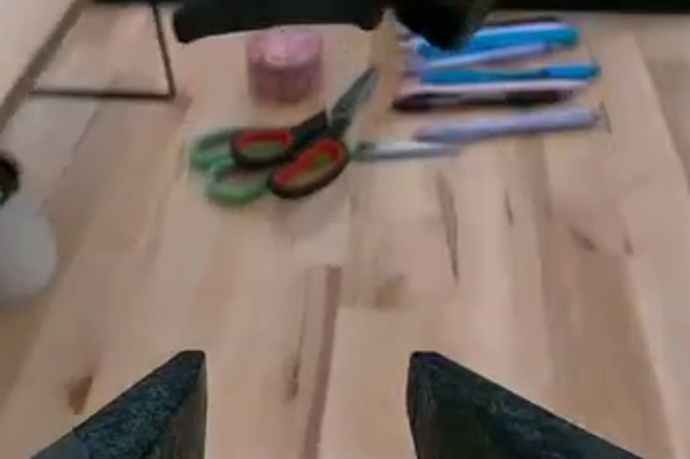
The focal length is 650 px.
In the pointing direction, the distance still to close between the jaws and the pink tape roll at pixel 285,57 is 17.2 in.
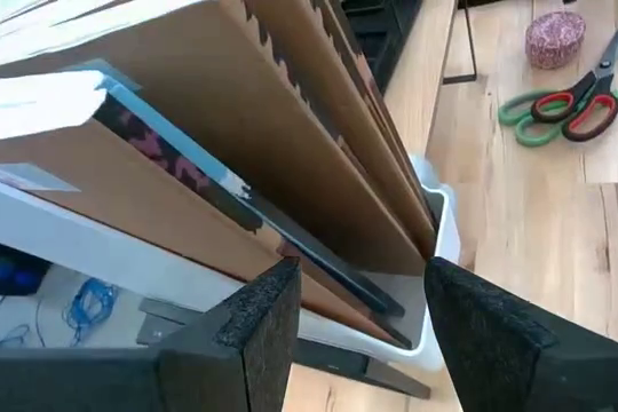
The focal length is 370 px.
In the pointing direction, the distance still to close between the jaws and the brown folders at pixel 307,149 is 0.8 in.
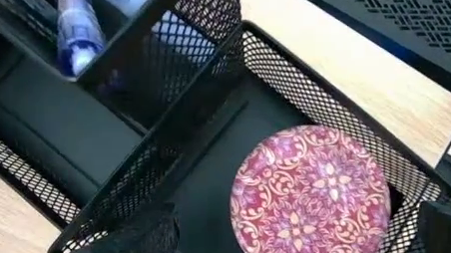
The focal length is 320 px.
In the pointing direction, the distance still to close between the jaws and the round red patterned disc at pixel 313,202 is 0.5 in.
